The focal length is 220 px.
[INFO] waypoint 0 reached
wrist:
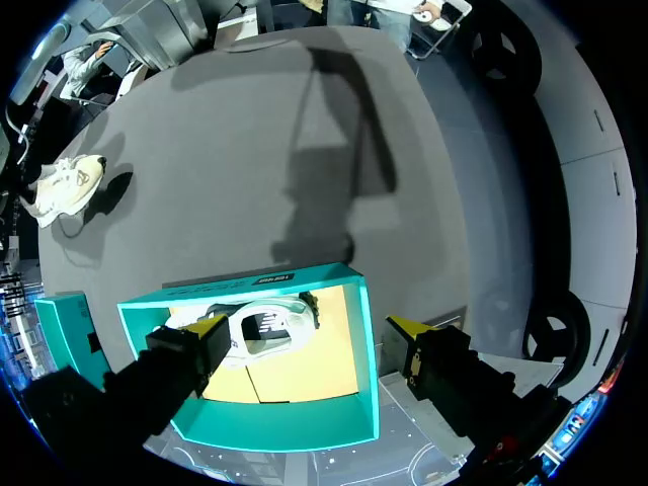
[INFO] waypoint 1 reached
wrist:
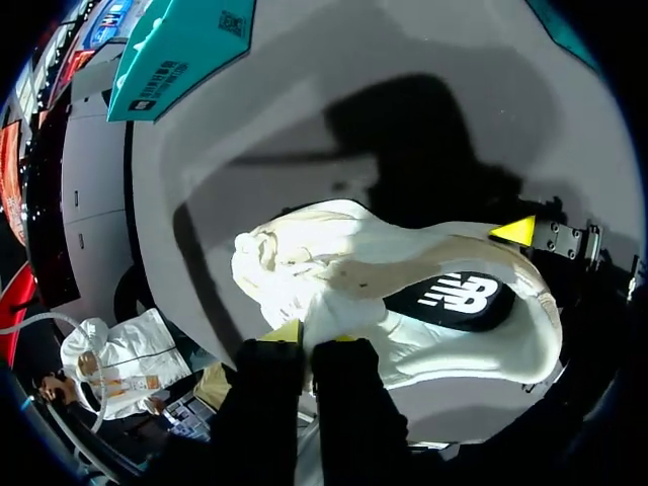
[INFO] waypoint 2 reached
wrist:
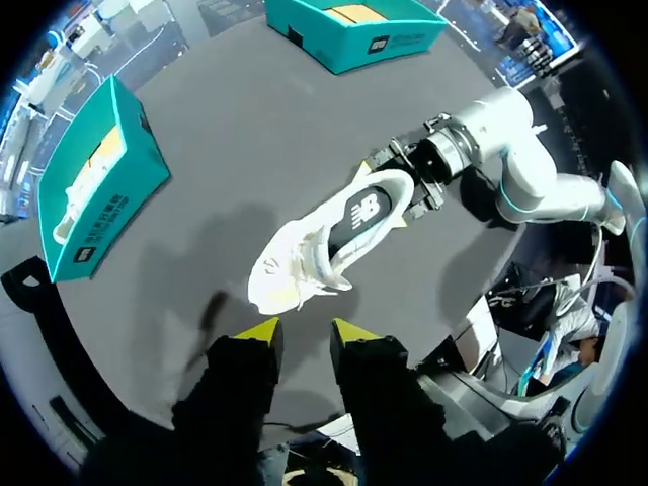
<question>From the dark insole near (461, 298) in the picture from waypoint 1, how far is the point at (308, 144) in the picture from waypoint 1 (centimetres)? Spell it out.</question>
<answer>nineteen centimetres</answer>
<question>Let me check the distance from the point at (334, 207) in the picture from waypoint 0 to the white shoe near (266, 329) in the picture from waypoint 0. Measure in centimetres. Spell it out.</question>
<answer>twenty-three centimetres</answer>
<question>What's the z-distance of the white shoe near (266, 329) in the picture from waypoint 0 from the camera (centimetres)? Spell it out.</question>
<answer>thirty-one centimetres</answer>
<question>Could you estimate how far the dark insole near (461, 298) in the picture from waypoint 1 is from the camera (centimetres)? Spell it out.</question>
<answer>thirteen centimetres</answer>
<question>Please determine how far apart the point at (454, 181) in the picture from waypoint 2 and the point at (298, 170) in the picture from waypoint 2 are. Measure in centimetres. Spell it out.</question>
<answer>thirty-three centimetres</answer>
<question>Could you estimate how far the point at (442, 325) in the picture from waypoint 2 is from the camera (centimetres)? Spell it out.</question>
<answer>thirty-eight centimetres</answer>
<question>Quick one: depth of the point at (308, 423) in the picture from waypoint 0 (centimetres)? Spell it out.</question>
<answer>twenty-nine centimetres</answer>
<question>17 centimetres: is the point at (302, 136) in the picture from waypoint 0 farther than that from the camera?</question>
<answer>yes</answer>
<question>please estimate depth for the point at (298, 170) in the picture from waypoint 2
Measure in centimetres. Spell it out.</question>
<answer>thirty-six centimetres</answer>
